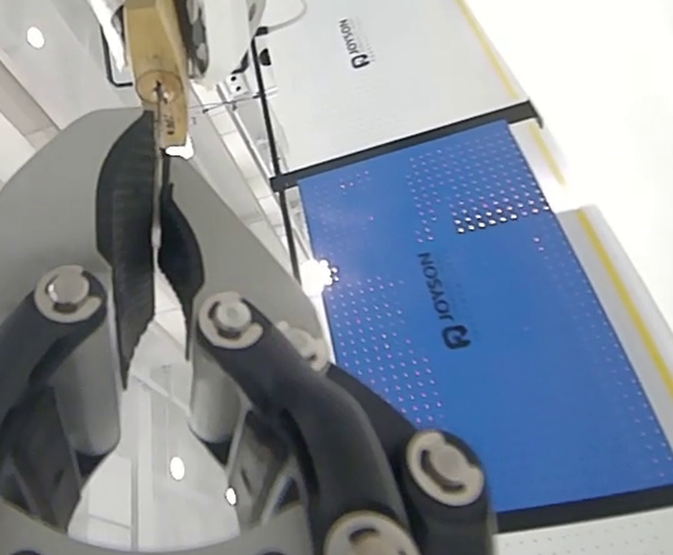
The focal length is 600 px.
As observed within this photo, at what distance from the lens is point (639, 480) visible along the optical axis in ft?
6.721

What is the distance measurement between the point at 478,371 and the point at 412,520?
2.227 meters

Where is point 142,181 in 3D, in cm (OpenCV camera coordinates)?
(-3.6, -1.8, 10.9)

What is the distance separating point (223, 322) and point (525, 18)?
50.9 centimetres

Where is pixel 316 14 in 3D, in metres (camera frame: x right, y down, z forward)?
(-0.069, -1.384, 3.101)

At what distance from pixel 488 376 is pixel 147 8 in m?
2.204

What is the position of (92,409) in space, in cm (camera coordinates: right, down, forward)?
(-3.5, 2.0, 8.7)

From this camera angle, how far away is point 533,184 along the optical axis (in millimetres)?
2505

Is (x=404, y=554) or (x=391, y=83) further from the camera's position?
(x=391, y=83)

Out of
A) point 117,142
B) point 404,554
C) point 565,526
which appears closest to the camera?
point 404,554

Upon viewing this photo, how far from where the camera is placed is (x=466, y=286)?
7.795ft

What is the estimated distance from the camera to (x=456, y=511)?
81 mm

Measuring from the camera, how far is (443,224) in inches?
98.28

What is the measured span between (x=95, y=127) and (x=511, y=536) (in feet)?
7.000

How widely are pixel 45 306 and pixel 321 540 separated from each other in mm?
47

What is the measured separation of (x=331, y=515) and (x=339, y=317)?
234.0cm

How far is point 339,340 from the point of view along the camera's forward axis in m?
2.371

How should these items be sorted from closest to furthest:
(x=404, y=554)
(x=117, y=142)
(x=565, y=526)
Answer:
1. (x=404, y=554)
2. (x=117, y=142)
3. (x=565, y=526)

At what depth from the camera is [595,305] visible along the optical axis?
89.90 inches

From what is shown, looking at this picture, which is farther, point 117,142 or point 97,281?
point 117,142

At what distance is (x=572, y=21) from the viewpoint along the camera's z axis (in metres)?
0.434

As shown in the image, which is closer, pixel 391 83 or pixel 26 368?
pixel 26 368

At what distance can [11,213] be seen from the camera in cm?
9.3
